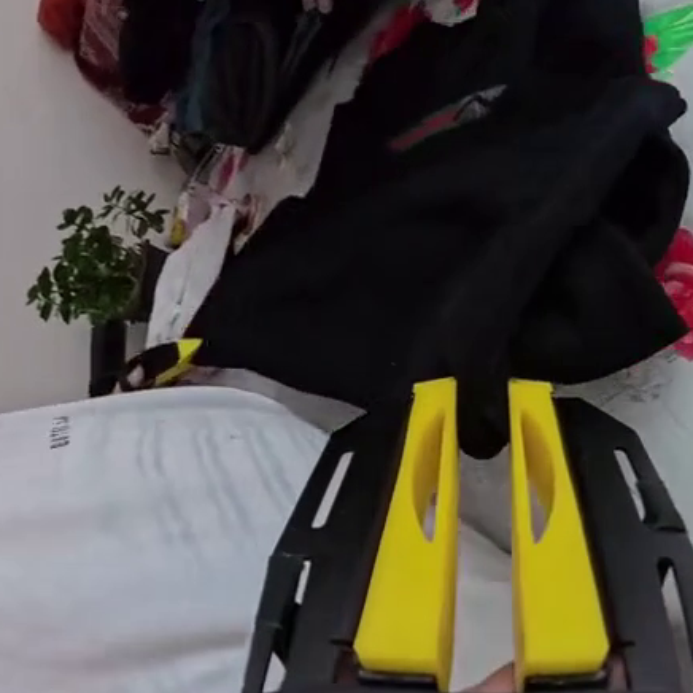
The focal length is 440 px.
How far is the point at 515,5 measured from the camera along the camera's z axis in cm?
35.4

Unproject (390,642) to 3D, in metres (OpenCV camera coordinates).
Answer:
(0.005, 0.043, 0.057)

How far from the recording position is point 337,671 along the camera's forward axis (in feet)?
0.183

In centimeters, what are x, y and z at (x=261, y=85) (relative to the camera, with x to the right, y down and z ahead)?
(-19.5, -52.8, 84.0)

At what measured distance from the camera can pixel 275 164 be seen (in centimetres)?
91.2

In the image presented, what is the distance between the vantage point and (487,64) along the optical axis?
376mm

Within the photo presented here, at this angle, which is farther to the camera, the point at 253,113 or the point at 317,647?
the point at 253,113

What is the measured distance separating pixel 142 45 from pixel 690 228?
94.9 centimetres

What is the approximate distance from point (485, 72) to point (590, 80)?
0.129 meters

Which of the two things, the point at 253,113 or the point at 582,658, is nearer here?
the point at 582,658

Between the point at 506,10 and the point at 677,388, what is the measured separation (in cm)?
40.5

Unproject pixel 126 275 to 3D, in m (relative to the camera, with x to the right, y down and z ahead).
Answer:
(-0.636, -0.206, 1.224)

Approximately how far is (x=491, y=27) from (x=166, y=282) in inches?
34.23

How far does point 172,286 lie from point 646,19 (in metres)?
0.945

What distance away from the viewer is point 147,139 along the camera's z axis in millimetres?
1703

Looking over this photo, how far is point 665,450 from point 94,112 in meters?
2.118

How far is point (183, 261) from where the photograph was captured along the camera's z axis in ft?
3.177

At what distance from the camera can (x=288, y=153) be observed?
866mm

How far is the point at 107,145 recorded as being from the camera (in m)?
1.606

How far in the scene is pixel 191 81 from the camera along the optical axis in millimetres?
826
